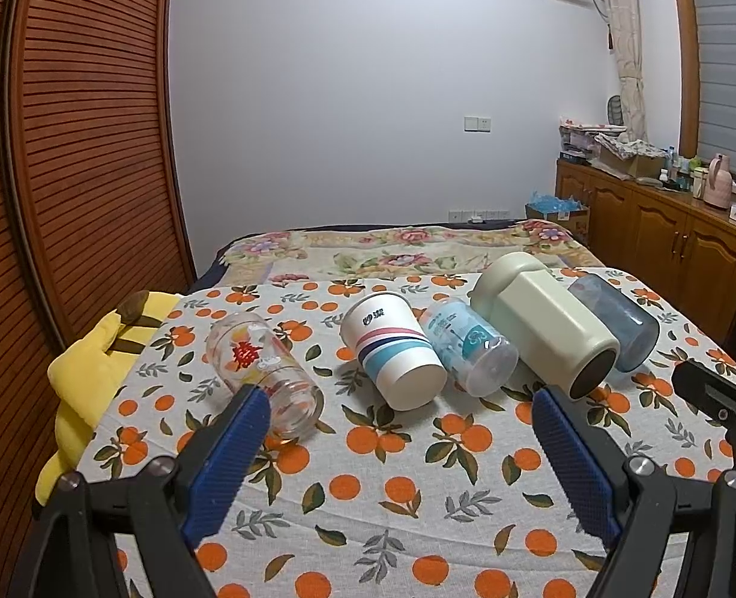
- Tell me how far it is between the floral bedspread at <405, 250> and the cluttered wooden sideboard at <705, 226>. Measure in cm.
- 124.7cm
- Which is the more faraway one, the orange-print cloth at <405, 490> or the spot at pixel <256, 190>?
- the spot at pixel <256, 190>
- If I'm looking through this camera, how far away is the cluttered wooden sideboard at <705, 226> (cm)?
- 98.4cm
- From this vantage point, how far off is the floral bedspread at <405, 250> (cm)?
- 131.3cm
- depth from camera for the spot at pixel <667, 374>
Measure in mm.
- 279mm
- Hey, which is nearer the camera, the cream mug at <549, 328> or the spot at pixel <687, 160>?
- the cream mug at <549, 328>
